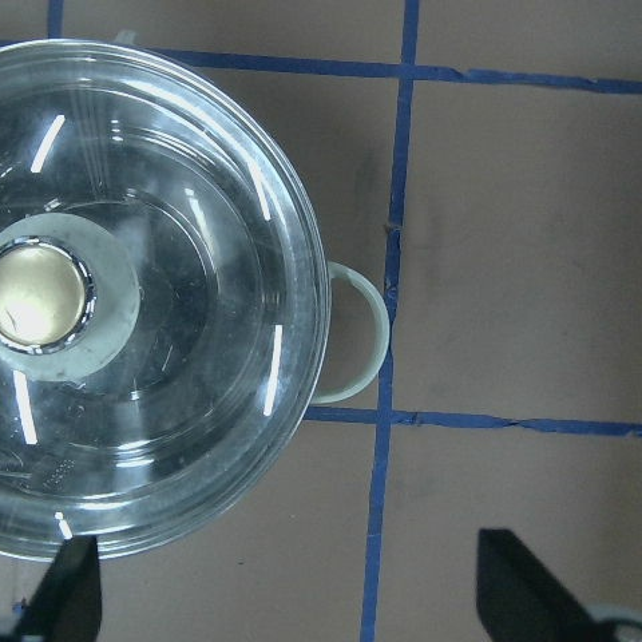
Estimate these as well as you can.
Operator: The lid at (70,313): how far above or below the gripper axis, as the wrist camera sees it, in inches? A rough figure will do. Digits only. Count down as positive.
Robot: -2
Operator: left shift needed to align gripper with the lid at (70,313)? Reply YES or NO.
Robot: YES
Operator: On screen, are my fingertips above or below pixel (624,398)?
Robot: below
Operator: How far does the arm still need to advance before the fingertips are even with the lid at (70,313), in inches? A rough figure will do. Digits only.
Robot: 3
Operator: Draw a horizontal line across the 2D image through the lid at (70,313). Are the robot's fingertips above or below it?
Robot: below
